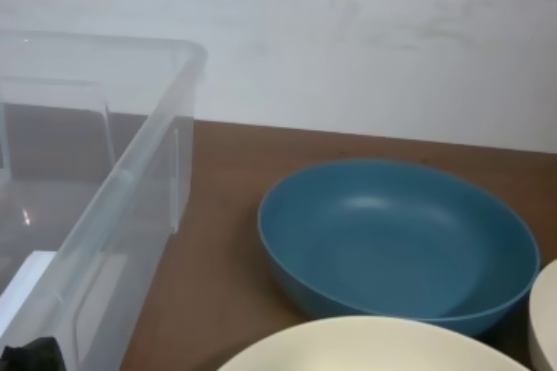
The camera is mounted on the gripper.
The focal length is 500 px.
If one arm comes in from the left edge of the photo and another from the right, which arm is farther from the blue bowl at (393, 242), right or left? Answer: Left.
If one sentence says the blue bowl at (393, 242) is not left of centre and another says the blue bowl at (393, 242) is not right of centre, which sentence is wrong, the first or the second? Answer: The second.
